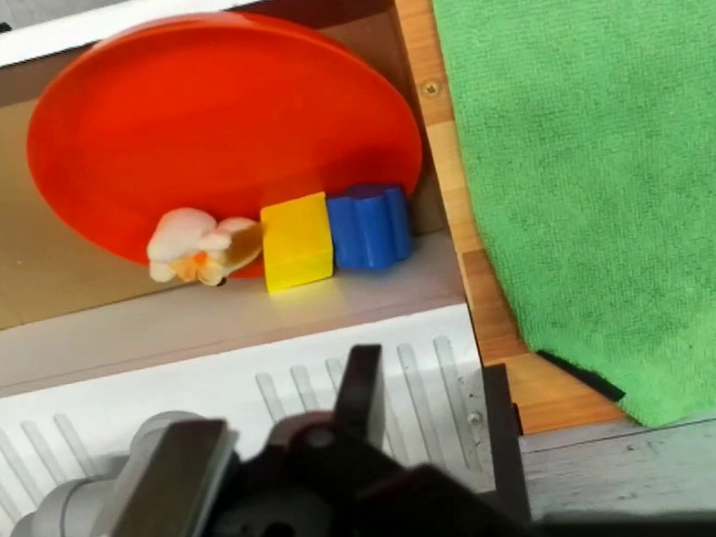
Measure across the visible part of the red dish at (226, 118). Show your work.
Physical size ≈ 17.1 cm
Edges: (30, 173), (386, 81)
Size in pixels = √((386 − 30)² + (173 − 81)²) = 368 px
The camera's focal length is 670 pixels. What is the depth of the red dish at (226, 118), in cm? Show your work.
Depth = focal length × physical size / size in pixels = 670 × 17.1 / 368 = 31.1 cm
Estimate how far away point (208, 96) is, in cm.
32.0
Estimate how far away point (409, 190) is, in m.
0.385
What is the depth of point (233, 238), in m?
0.371
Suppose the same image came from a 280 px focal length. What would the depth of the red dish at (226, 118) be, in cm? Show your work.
Depth = focal length × physical size / size in pixels = 280 × 17.1 / 368 = 13.0 cm
